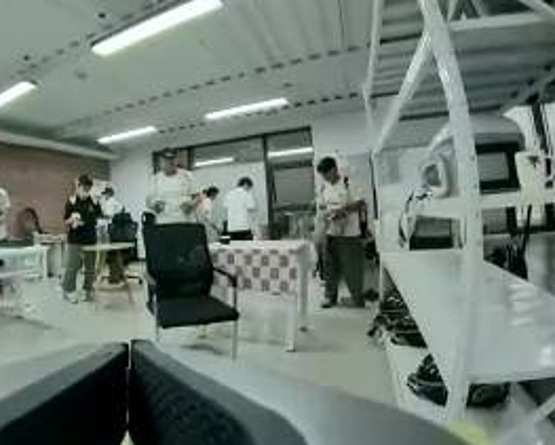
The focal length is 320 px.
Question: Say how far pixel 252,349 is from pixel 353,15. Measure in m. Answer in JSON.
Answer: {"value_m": 3.231}

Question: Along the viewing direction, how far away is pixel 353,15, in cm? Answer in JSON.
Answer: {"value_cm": 309.6}

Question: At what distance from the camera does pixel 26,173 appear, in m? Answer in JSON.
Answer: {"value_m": 4.041}

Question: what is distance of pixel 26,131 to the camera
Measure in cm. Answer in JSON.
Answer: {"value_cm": 385.6}

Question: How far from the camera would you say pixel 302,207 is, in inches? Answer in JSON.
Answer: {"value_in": 215.6}

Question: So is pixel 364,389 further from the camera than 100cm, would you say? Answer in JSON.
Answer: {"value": true}

